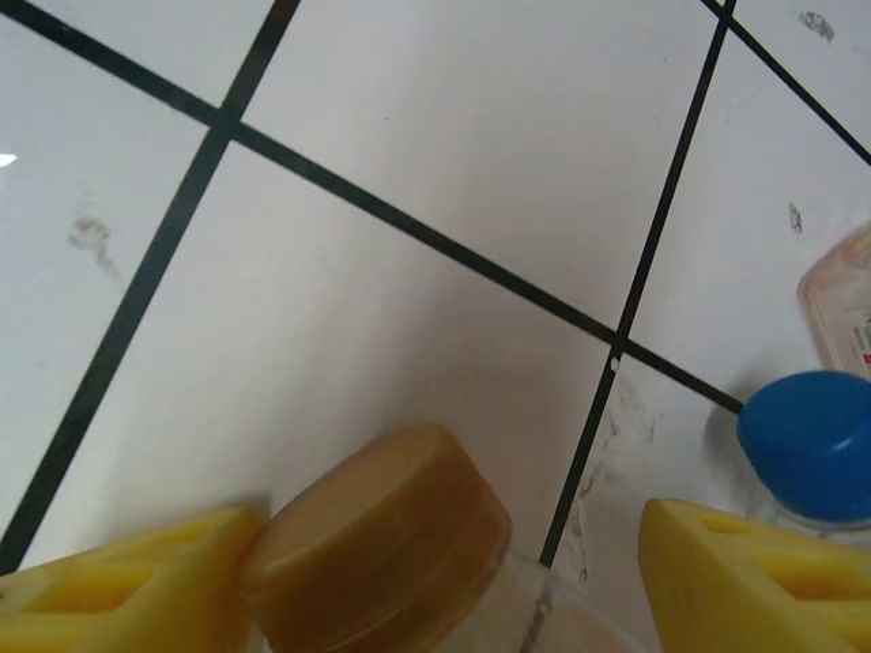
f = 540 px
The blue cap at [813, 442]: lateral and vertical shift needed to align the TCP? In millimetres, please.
right 77 millimetres and up 2 millimetres
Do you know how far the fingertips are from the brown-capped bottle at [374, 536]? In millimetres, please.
roughly 27 millimetres
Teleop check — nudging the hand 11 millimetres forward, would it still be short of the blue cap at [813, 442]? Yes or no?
yes
